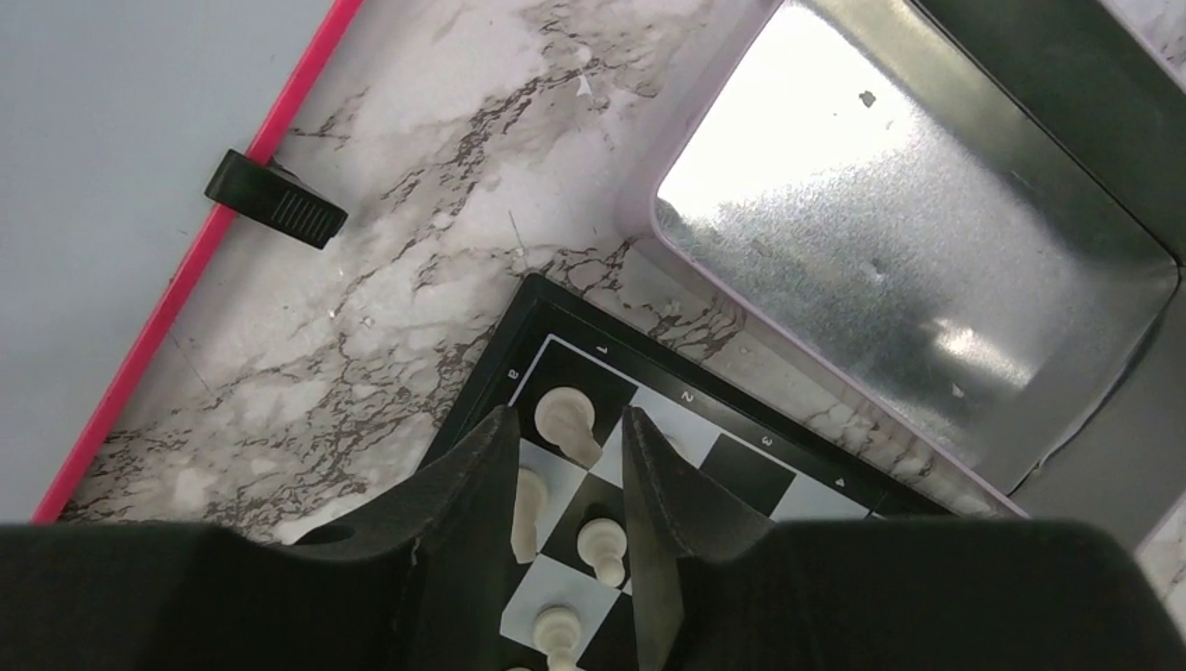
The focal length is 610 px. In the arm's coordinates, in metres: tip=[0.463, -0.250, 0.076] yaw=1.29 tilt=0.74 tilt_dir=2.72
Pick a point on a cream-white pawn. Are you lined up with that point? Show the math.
Cream-white pawn: pixel (565, 415)
Where the gripper would land if lowered vertically: (559, 389)
Offset right in the picture: about 0.002 m
Offset up in the picture: about -0.008 m
Picture right, in the arm's axes = (cos(yaw), sin(yaw)) = (cos(1.29), sin(1.29)) = (0.277, 0.961)
Picture up, in the arm's axes = (-sin(yaw), cos(yaw)) = (-0.961, 0.277)
Move = offset right * picture right + offset up * picture up = 0.002 * (0.277, 0.961) + (-0.008) * (-0.961, 0.277) = (0.008, 0.000) m
New position = tip + move = (0.463, -0.250) + (0.008, 0.000) = (0.471, -0.250) m
Distance to move = sqrt(0.008^2 + 0.000^2) = 0.008 m
Lined up (within 0.02 m)? 0.008 < 0.02, so yes
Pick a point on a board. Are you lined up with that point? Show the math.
Board: pixel (561, 345)
Where the gripper would land if lowered vertically: (559, 389)
Offset right in the picture: about 0.001 m
Offset up in the picture: about 0.013 m
Picture right, in the arm's axes = (cos(yaw), sin(yaw)) = (cos(1.29), sin(1.29)) = (0.277, 0.961)
Picture up, in the arm's axes = (-sin(yaw), cos(yaw)) = (-0.961, 0.277)
Move = offset right * picture right + offset up * picture up = 0.001 * (0.277, 0.961) + 0.013 * (-0.961, 0.277) = (-0.012, 0.005) m
New position = tip + move = (0.463, -0.250) + (-0.012, 0.005) = (0.451, -0.245) m
Distance to move = sqrt((-0.012)^2 + 0.005^2) = 0.013 m
Lined up (within 0.02 m)? 0.013 < 0.02, so yes
